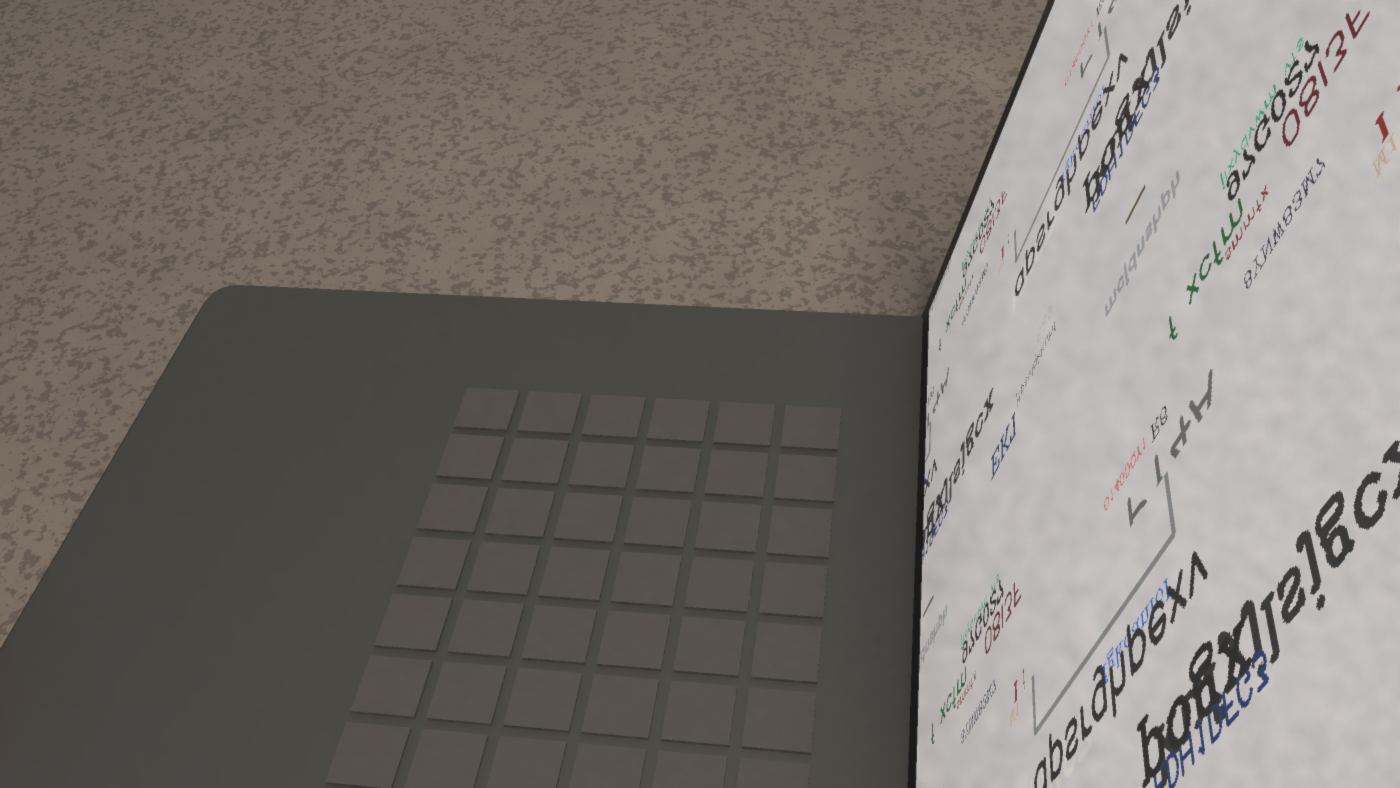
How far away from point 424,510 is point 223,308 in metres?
0.119

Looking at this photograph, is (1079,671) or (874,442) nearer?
(1079,671)

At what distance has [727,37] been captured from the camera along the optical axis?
56.3cm

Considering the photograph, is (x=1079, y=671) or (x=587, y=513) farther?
(x=587, y=513)

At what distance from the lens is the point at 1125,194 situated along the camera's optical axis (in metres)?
0.242

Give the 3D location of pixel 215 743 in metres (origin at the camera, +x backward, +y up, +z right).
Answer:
(-0.326, -0.083, -0.116)

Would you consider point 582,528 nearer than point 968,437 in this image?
No

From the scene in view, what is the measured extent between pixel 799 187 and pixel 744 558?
0.583 ft

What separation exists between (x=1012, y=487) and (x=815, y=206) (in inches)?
8.80

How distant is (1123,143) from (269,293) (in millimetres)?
292

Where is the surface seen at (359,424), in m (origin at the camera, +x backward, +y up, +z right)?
(-0.399, -0.009, -0.100)

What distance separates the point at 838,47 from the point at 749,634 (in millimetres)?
296

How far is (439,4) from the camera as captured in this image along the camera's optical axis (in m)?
0.597

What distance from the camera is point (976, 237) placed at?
1.188ft

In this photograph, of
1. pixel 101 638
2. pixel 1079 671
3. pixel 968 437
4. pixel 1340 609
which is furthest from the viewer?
pixel 101 638

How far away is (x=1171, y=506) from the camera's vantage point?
190mm

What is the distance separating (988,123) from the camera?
20.03 inches

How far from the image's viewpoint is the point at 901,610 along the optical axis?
341 mm

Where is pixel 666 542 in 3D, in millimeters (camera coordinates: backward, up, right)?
(-360, -39, -9)

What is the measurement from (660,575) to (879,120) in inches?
9.22

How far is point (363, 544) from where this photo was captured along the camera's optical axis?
367 mm

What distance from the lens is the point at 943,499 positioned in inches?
13.10

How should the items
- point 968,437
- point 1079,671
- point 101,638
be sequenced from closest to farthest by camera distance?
point 1079,671, point 968,437, point 101,638
